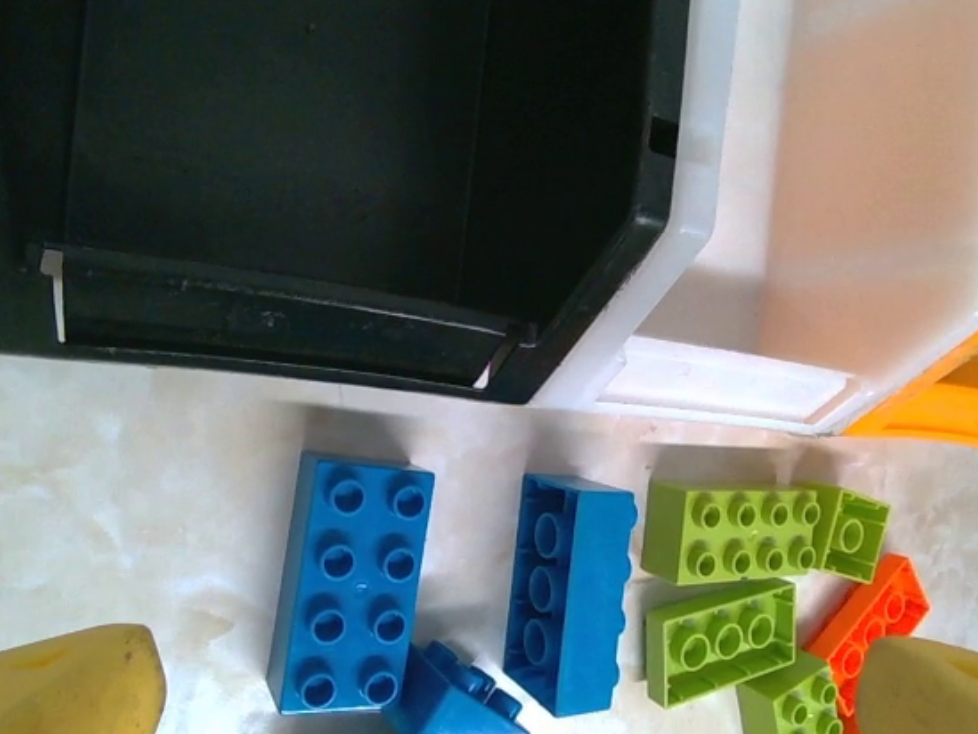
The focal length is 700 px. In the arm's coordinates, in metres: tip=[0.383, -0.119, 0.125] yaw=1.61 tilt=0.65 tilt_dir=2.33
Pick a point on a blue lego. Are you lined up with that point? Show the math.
Blue lego: at (351, 569)
Going straight down, the gripper lands at: (326, 535)
Error right in the picture ≈ 0.006 m
Error up in the picture ≈ -0.008 m
Picture right, in the arm's axes = (cos(yaw), sin(yaw)) = (cos(1.61), sin(1.61)) = (-0.039, 0.999)
Picture up, in the arm's axes = (-sin(yaw), cos(yaw)) = (-0.999, -0.039)
Move = error right × picture right + error up × picture up = 0.006 × (-0.039, 0.999) + (-0.008) × (-0.999, -0.039) = (0.008, 0.006) m
Goal = tip + move = (0.383, -0.119) + (0.008, 0.006) = (0.391, -0.113) m
Length of the move = √(0.008² + 0.006²) = 0.010 m
Lined up (within 0.02 m)? 0.010 < 0.02, so yes
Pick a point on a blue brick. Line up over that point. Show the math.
Blue brick: at (574, 530)
Going straight down, the gripper lands at: (326, 535)
Error right in the picture ≈ 0.065 m
Error up in the picture ≈ -0.002 m
Picture right, in the arm's axes = (cos(yaw), sin(yaw)) = (cos(1.61), sin(1.61)) = (-0.039, 0.999)
Picture up, in the arm's axes = (-sin(yaw), cos(yaw)) = (-0.999, -0.039)
Move = error right × picture right + error up × picture up = 0.065 × (-0.039, 0.999) + (-0.002) × (-0.999, -0.039) = (-0.001, 0.065) m
Goal = tip + move = (0.383, -0.119) + (-0.001, 0.065) = (0.382, -0.054) m
Length of the move = √((-0.001)² + 0.065²) = 0.065 m
Lined up before moving (within 0.02 m)? 0.065 ≥ 0.02, so no
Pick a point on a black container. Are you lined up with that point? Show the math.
Black container: at (371, 180)
Going straight down, the gripper lands at: (326, 535)
Error right in the picture ≈ 0.017 m
Error up in the picture ≈ 0.092 m
Picture right, in the arm's axes = (cos(yaw), sin(yaw)) = (cos(1.61), sin(1.61)) = (-0.039, 0.999)
Picture up, in the arm's axes = (-sin(yaw), cos(yaw)) = (-0.999, -0.039)
Move = error right × picture right + error up × picture up = 0.017 × (-0.039, 0.999) + 0.092 × (-0.999, -0.039) = (-0.093, 0.013) m
Goal = tip + move = (0.383, -0.119) + (-0.093, 0.013) = (0.290, -0.106) m
Length of the move = √((-0.093)² + 0.013²) = 0.094 m
Lined up (within 0.02 m)? 0.094 ≥ 0.02, so no
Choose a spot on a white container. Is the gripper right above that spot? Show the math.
White container: at (850, 262)
Going straight down, the gripper lands at: (326, 535)
Error right in the picture ≈ 0.159 m
Error up in the picture ≈ 0.077 m
Picture right, in the arm's axes = (cos(yaw), sin(yaw)) = (cos(1.61), sin(1.61)) = (-0.039, 0.999)
Picture up, in the arm's axes = (-sin(yaw), cos(yaw)) = (-0.999, -0.039)
Move = error right × picture right + error up × picture up = 0.159 × (-0.039, 0.999) + 0.077 × (-0.999, -0.039) = (-0.083, 0.156) m
Goal = tip + move = (0.383, -0.119) + (-0.083, 0.156) = (0.300, 0.037) m
Length of the move = √((-0.083)² + 0.156²) = 0.177 m
Lined up (within 0.02 m)? 0.177 ≥ 0.02, so no
